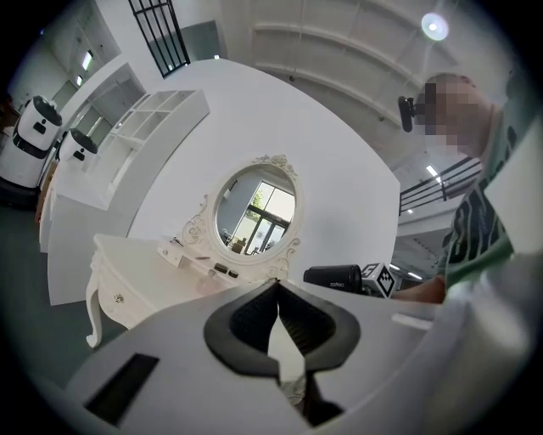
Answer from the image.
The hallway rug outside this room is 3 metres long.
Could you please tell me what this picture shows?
A fisheye view past a dark gripper shows a white vanity table with an ornate mirror, and a person standing to the right in a bright room.
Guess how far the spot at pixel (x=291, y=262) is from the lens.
About 685 millimeters.
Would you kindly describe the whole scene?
A dark gripper is in the foreground of a wide, round-edged view of a bright indoor space with white walls. Behind it is a white vanity with a carved mirror frame, with white shelving and black-and-white machines to the left. On the right, a person with a blurred face and a patterned top stands near a black cylindrical device.
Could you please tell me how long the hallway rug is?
3 metres
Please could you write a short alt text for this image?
Gripper-camera view of a white vanity with an ornate mirror and a person at the right.
